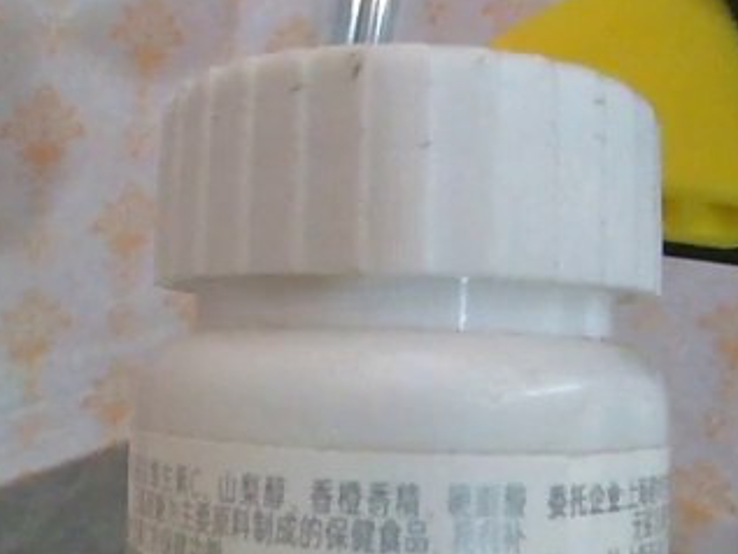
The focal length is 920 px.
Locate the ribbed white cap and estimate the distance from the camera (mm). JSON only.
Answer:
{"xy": [408, 164], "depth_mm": 60}

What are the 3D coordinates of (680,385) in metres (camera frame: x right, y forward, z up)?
(0.222, 0.647, -0.077)

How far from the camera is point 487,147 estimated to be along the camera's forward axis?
0.199ft

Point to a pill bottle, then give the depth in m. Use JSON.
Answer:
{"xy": [396, 513], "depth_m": 0.057}

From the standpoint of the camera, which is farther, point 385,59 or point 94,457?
point 94,457

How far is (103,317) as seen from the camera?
0.62 m

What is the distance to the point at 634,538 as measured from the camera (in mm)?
63

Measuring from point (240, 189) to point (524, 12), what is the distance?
0.65 metres

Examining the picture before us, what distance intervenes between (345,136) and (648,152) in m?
0.03

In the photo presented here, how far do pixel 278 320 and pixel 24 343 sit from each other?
0.55 meters

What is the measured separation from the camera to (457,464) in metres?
0.06

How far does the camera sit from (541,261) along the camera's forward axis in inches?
2.41

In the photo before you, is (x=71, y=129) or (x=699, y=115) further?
(x=71, y=129)

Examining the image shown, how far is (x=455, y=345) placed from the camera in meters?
0.06

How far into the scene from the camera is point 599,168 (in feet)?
0.21

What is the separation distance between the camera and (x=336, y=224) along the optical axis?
6.0cm

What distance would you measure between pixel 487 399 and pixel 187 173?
2.8 centimetres

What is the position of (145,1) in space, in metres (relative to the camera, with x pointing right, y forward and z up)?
(-0.140, 0.576, 0.173)

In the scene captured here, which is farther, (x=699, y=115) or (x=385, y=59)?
(x=699, y=115)
